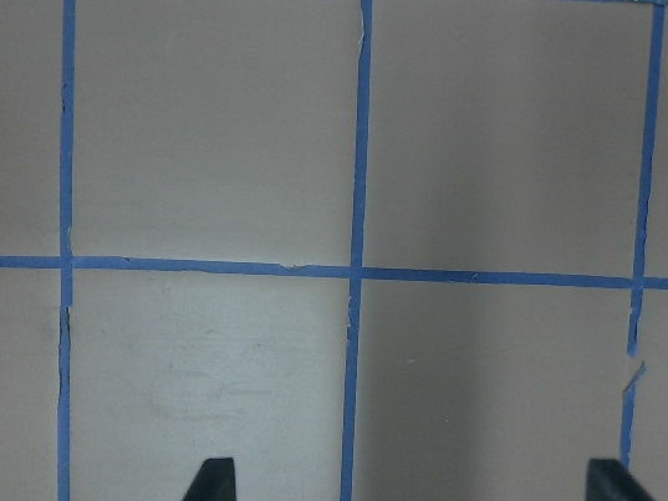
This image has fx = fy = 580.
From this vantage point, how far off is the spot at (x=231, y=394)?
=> It's 49.7 centimetres away.
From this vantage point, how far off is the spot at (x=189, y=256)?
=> It's 49.3 centimetres away.
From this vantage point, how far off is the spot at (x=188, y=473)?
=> It's 50.0 centimetres away.
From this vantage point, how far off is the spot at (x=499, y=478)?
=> It's 49.2 centimetres away.
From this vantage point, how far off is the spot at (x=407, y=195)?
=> It's 48.5 centimetres away.
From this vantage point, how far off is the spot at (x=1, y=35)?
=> It's 48.9 centimetres away.
